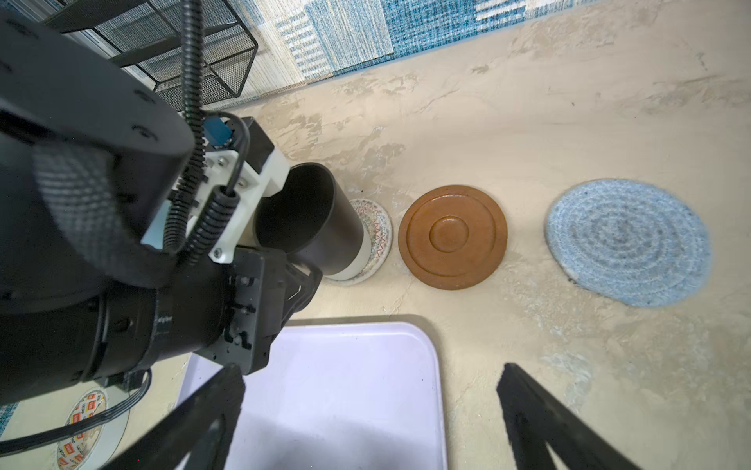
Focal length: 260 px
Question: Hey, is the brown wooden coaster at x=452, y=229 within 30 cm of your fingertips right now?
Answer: Yes.

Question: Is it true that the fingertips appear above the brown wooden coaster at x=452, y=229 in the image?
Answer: No.

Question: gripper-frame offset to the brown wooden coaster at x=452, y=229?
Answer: 8.5 cm to the right, then 3.5 cm down, then 19.2 cm forward.

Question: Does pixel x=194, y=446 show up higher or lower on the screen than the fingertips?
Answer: Lower.

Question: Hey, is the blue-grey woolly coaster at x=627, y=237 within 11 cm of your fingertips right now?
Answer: No.

